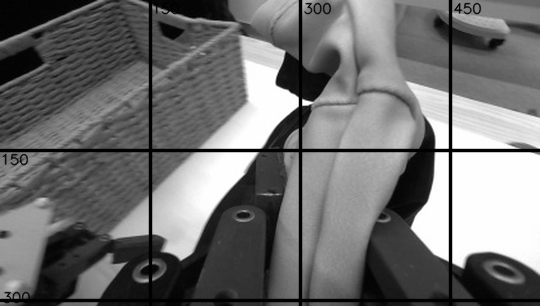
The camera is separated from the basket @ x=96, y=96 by 0.456 m.
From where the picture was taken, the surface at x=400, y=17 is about 1.722 m away.
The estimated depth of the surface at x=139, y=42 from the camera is 0.481 m.
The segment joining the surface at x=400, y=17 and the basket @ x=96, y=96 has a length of 1.844 m.
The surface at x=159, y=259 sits 0.062 m from the camera.
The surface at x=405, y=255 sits 0.060 m from the camera.
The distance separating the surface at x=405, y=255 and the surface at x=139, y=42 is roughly 0.538 m.
